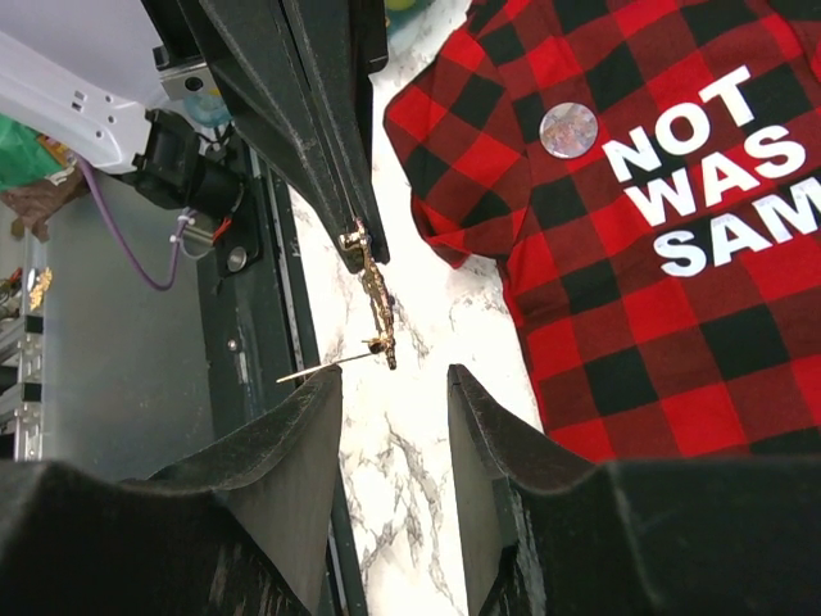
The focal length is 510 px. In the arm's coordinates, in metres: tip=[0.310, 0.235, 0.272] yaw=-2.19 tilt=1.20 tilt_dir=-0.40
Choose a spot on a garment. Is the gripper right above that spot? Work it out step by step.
Garment: pixel (657, 256)
Spot straight below the gripper: (572, 417)
Gap right in the image ≈ 0.066 m
Gap up in the image ≈ 0.106 m
Image right, in the arm's axes = (cos(yaw), sin(yaw)) = (cos(-2.19), sin(-2.19)) = (-0.580, -0.814)
Image up, in the arm's axes = (-sin(yaw), cos(yaw)) = (0.814, -0.580)
Move = gap right × image right + gap up × image up = 0.066 × (-0.580, -0.814) + 0.106 × (0.814, -0.580) = (0.048, -0.115) m
New position = tip + move = (0.310, 0.235) + (0.048, -0.115) = (0.358, 0.120) m
Distance to move = √(0.048² + (-0.115)²) = 0.125 m
Lined up (within 0.02 m)? 0.125 ≥ 0.02, so no
